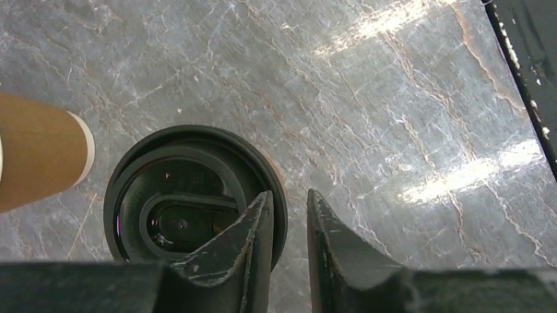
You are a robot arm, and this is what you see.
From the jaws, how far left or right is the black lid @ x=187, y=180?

4.4 cm left

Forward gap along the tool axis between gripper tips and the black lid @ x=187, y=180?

1.0 cm

